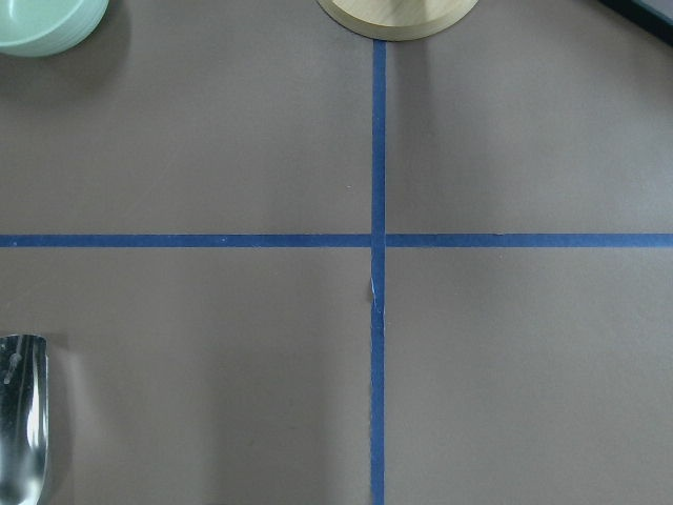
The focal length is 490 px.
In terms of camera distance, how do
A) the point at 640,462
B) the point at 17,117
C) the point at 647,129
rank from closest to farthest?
the point at 640,462, the point at 647,129, the point at 17,117

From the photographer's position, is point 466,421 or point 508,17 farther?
point 508,17

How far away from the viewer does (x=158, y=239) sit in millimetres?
378

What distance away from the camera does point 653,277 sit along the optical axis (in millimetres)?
350

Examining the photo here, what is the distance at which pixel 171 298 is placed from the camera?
37.3 centimetres

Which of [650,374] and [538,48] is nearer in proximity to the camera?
[650,374]

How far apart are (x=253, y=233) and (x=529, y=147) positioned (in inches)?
8.58

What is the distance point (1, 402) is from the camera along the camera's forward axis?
36.3cm

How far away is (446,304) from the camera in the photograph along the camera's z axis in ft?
1.176

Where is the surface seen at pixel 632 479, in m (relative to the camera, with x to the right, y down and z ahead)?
(0.206, 0.159, 0.338)

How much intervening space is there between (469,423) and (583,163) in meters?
0.209

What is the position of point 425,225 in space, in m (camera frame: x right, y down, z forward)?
(0.066, -0.019, 0.365)

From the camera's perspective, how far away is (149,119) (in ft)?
1.271

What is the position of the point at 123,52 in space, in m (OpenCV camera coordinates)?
(-0.174, -0.161, 0.394)

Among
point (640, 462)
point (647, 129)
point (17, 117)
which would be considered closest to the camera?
point (640, 462)

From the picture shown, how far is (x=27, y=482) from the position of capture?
36.4 cm

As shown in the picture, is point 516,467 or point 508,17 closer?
point 516,467

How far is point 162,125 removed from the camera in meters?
0.386

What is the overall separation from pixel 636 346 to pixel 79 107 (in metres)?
0.463

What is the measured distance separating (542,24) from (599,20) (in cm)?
4.4

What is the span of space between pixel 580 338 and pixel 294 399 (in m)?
0.212

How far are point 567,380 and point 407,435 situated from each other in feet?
0.396

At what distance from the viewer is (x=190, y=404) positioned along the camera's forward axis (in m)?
0.364
